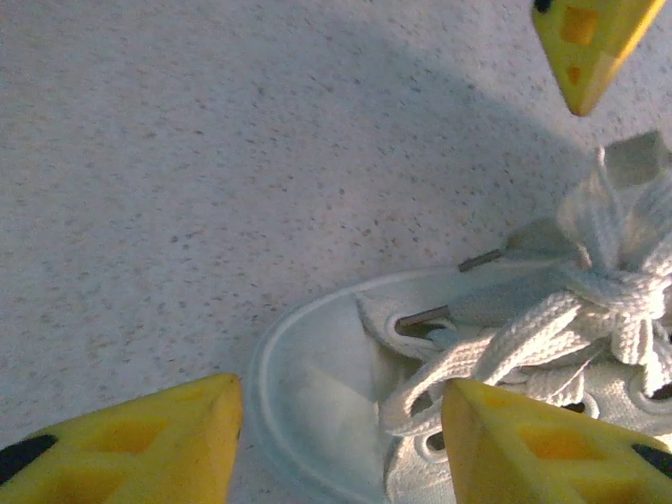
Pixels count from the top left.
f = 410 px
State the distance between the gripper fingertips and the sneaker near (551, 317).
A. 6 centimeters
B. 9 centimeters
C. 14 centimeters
A

